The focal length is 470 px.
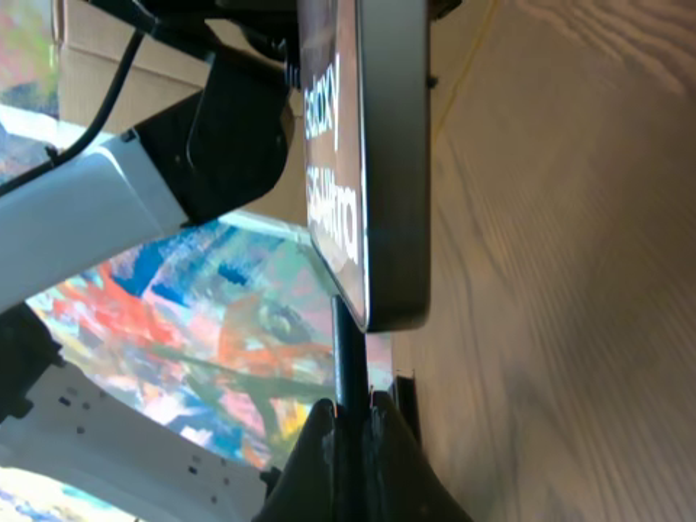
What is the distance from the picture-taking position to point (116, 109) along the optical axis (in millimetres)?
735

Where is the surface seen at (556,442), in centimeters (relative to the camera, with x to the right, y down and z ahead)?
(12.9, 11.3, 29.3)

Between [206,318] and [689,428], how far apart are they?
920 mm

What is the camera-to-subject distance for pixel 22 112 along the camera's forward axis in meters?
0.747

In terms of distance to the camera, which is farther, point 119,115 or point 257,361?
point 257,361

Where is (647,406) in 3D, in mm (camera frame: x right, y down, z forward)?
(149, 73, 236)

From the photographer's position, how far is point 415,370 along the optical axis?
22.09 inches

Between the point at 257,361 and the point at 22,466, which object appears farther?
the point at 257,361

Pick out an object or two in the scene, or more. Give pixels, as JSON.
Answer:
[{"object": "cable", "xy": [344, 348]}]

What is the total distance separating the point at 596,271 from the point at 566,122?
14.6 cm

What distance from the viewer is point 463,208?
551mm

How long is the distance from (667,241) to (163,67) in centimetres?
69.3

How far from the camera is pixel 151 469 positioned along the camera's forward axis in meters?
0.322

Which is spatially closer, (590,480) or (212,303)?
(590,480)

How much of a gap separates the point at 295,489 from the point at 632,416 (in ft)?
0.794

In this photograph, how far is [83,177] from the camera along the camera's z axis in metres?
0.232

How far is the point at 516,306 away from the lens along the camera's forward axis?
1.249 ft

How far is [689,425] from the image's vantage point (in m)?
0.212
